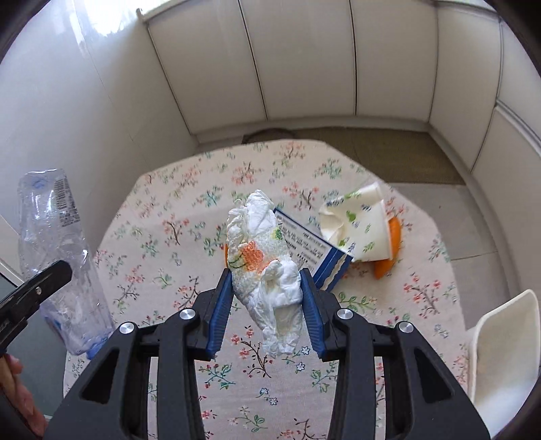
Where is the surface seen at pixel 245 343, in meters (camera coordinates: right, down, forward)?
(-0.022, 0.128, 0.198)

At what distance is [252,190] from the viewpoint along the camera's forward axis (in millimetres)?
324

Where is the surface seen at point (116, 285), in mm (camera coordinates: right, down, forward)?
(-248, 102, 269)

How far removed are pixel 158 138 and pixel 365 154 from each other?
0.835 meters

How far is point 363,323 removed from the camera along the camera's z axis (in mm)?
68

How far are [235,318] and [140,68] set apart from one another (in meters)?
0.891

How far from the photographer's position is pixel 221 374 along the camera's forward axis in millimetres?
178

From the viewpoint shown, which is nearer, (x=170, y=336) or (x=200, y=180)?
(x=170, y=336)

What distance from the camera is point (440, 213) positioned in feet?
1.688

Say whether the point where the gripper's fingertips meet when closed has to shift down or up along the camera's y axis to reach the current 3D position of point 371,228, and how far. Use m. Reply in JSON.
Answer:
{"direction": "up", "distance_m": 0.031}

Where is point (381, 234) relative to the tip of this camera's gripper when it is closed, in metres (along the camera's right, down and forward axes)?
(0.115, -0.026, 0.057)

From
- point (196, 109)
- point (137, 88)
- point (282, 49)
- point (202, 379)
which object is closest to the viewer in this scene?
point (202, 379)

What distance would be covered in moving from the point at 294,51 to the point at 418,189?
68.6 centimetres

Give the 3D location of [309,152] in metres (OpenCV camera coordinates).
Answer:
(0.081, -0.133, 0.366)

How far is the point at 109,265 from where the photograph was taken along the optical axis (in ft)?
0.978

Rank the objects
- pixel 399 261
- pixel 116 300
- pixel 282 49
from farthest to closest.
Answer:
pixel 282 49 → pixel 116 300 → pixel 399 261

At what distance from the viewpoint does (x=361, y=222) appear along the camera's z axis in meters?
0.211

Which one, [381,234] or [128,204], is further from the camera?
[128,204]

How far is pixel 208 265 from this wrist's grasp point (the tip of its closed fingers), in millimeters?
158

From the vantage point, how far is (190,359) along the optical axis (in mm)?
59

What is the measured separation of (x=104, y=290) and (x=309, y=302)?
356 mm

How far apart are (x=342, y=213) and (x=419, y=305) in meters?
0.145

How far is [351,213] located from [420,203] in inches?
21.06

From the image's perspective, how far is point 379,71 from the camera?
0.583m

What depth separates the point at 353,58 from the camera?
22.34 inches

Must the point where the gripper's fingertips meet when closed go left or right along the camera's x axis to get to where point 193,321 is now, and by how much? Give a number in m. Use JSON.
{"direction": "left", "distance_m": 0.030}

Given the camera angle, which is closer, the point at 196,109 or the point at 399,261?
the point at 399,261
